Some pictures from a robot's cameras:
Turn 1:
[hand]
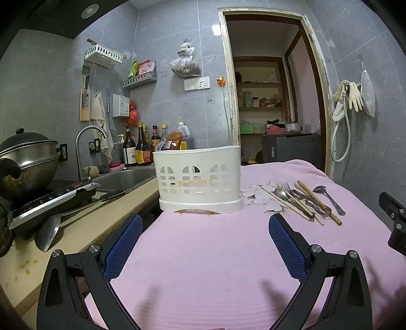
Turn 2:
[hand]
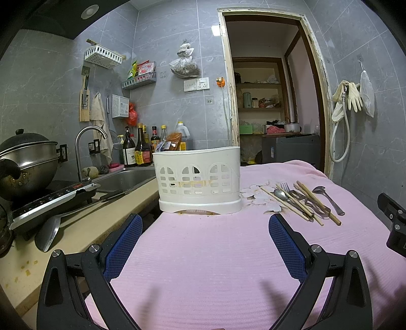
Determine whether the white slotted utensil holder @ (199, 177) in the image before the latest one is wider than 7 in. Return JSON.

{"answer": false}

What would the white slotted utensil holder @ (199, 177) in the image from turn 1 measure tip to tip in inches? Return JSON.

{"answer_in": 6.9}

